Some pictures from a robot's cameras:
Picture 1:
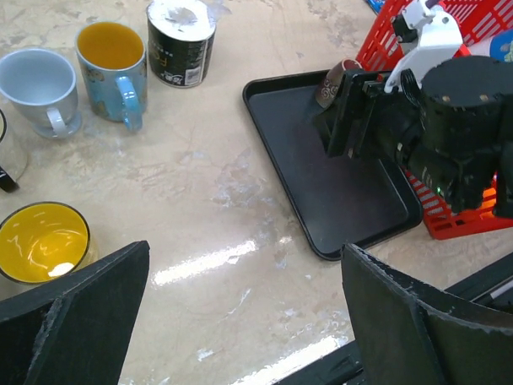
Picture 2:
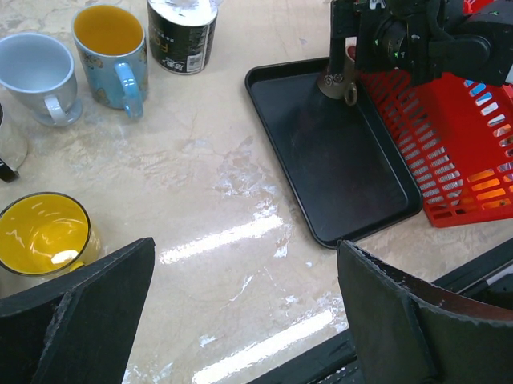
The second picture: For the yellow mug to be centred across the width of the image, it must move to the right.
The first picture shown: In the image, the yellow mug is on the left.
